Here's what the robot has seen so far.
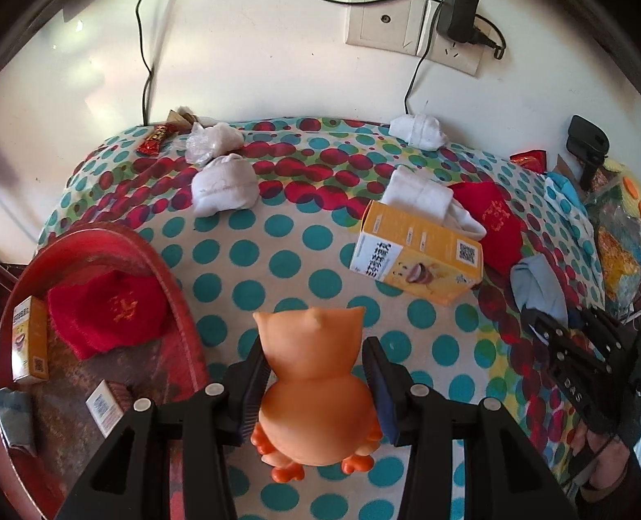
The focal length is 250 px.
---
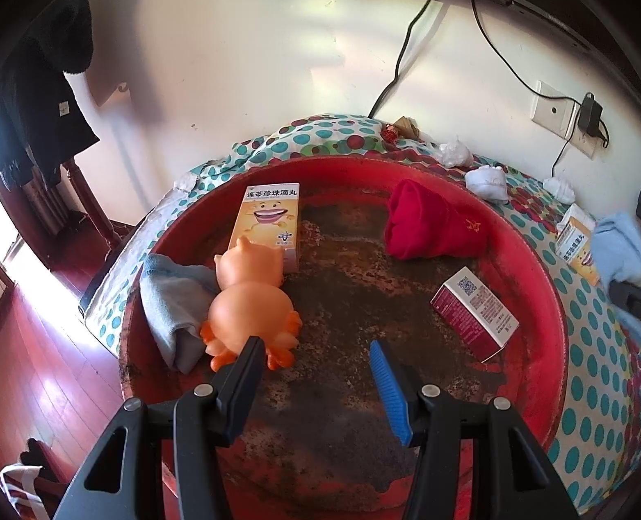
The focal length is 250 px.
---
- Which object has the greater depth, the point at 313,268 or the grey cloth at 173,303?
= point at 313,268
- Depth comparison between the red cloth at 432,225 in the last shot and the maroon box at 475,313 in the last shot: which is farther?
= red cloth
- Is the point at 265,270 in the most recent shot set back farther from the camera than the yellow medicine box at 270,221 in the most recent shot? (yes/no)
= no
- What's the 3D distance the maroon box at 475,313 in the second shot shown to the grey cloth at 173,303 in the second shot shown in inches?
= 7.3
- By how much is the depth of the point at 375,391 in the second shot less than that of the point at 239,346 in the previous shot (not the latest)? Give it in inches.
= 0.8
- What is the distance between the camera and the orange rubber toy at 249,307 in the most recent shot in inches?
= 5.1
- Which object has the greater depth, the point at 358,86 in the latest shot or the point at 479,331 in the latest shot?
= point at 358,86 in the latest shot
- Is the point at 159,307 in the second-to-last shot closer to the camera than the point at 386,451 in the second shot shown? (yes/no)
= no
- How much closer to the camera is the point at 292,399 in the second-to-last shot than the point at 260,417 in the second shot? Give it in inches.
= 1.6
